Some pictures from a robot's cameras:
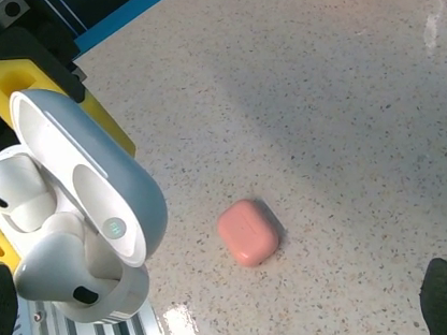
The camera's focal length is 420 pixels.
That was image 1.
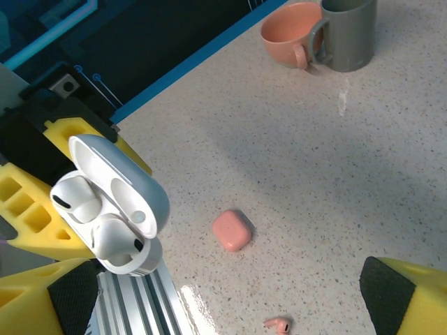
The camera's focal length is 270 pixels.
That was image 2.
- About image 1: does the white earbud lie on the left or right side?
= left
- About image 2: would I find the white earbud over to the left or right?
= left
